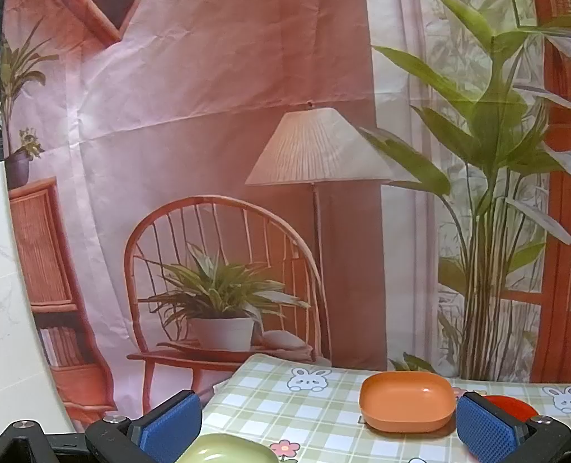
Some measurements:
Prompt: Where in the image do you see an orange plate, and how far from the camera (in m)? Write missing for anything that's not in the picture.
Response: x=406, y=408, 0.542 metres

